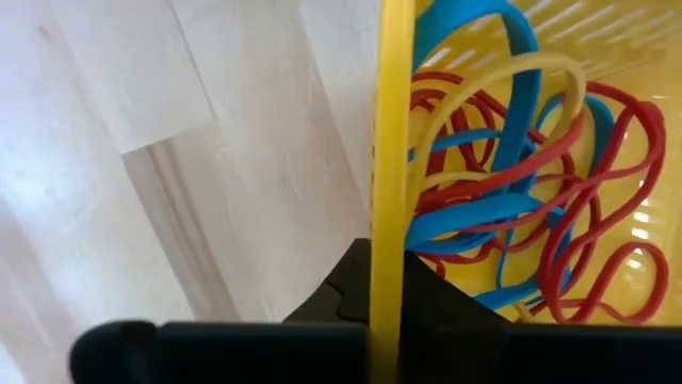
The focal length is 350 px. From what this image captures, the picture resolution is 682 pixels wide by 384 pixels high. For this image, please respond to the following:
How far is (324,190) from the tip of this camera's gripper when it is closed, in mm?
40

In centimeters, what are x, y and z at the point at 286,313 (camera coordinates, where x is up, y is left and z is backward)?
(-5.2, 2.4, -15.1)

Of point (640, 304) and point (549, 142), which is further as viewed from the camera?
point (640, 304)

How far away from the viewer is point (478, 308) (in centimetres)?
6.3

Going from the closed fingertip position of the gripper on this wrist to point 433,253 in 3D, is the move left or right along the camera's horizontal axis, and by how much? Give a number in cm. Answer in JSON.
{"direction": "right", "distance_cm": 2.3}

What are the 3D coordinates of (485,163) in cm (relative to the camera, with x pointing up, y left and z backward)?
(1.1, -5.2, -12.6)

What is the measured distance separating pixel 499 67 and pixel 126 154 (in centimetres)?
13.9

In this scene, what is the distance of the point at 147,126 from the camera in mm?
136

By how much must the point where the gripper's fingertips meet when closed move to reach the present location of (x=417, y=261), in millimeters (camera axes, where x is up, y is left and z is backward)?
(2, -8, 23)

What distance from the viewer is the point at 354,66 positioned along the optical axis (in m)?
0.13

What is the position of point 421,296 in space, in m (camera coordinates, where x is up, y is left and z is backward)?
(-0.020, -0.016, -0.068)

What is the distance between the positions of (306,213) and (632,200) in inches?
4.90

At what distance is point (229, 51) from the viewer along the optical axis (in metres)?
0.13

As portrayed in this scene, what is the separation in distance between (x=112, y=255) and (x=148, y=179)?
0.125ft

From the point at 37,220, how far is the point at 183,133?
7.5 centimetres

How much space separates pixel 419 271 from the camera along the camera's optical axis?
0.08 metres

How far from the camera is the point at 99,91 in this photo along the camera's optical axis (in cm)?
13.3

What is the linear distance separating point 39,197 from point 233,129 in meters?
0.09

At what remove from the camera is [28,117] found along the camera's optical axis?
0.14 m

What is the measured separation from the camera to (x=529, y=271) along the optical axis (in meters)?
0.14

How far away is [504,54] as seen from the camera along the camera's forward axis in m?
0.12

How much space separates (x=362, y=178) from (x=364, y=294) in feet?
0.24

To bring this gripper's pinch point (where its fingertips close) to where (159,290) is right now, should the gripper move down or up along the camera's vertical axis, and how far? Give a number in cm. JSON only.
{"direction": "down", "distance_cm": 2.4}

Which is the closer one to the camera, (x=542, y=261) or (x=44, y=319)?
(x=542, y=261)
